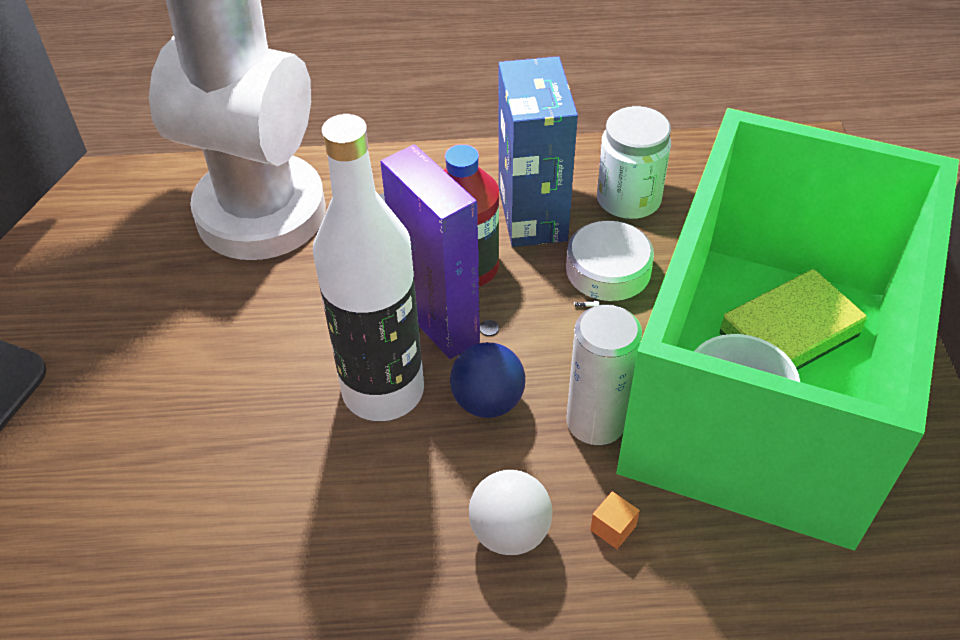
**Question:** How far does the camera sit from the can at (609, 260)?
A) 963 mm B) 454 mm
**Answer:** A

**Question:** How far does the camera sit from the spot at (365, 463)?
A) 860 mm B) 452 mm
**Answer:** A

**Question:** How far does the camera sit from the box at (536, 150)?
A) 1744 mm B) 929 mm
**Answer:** B

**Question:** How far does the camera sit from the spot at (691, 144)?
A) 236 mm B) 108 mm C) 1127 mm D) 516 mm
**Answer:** C

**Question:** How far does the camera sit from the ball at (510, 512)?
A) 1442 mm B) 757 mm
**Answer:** B

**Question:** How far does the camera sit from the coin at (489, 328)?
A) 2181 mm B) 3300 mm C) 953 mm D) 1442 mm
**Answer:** C

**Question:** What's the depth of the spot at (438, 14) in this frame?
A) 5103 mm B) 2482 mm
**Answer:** B

